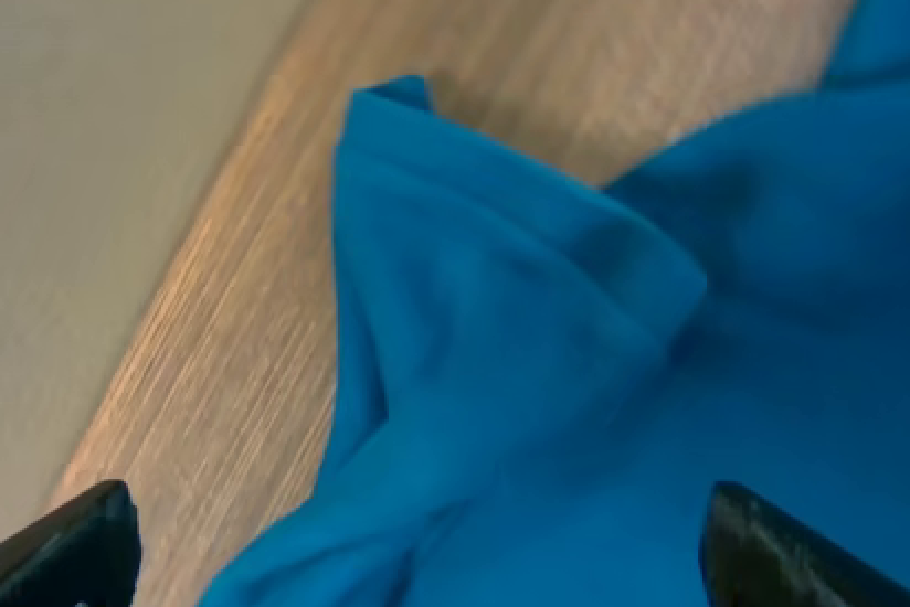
Measured sideways from the fingers, the position of the cloth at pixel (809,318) is 9 cm to the right.
The fingertips would draw level with the cloth after a forward move of 8 cm.
